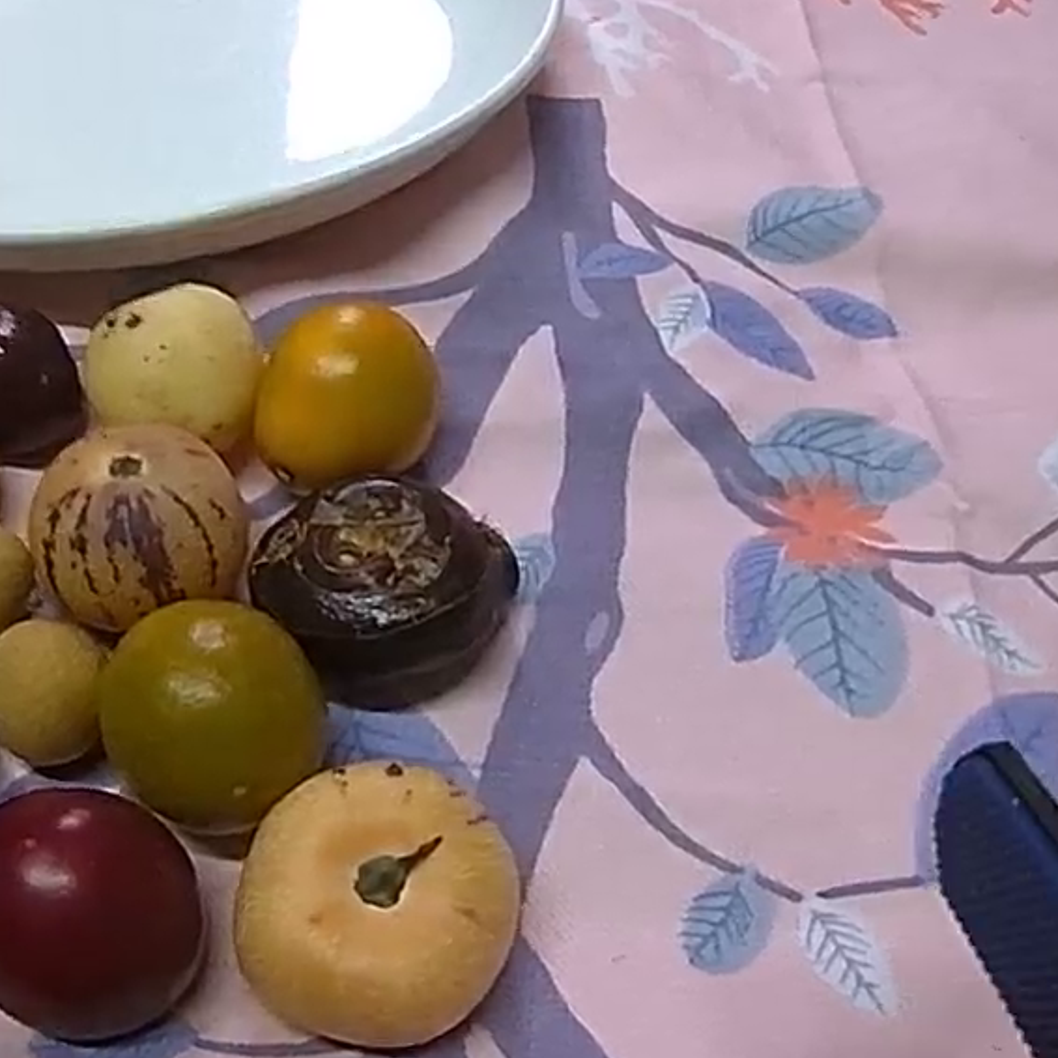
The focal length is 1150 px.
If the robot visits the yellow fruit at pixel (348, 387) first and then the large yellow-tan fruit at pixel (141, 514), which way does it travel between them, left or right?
left
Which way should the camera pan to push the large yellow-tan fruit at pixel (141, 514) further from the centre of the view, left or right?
right
